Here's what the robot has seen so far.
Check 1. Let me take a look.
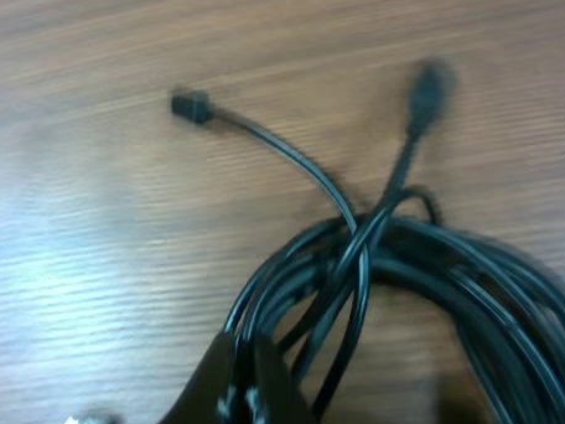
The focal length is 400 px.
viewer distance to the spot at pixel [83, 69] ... 6.1 in
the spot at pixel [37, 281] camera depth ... 5.2 in
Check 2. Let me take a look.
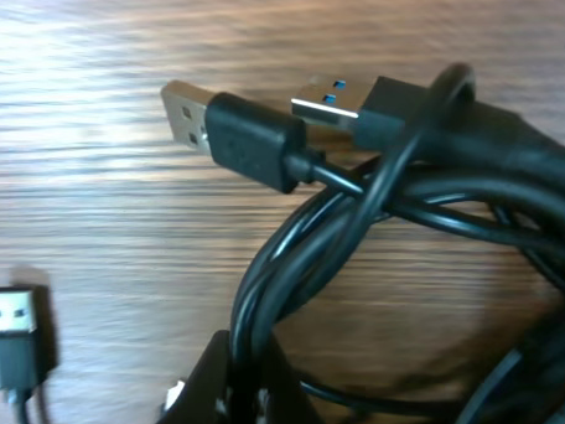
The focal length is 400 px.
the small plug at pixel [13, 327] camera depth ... 4.2 in
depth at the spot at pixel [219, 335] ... 3.5 in
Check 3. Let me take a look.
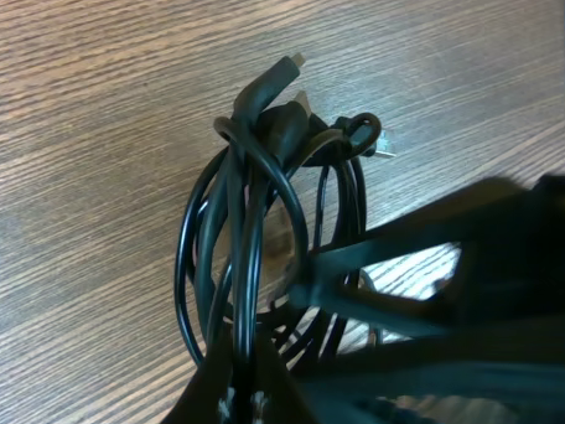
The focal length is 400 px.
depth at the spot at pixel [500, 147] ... 10.8 in
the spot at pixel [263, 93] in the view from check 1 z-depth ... 5.8 in
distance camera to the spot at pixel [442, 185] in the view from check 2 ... 2.8 in
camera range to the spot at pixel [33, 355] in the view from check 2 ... 4.3 in
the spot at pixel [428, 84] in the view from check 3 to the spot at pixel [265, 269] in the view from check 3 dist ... 5.8 in
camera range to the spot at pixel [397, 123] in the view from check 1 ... 5.5 in
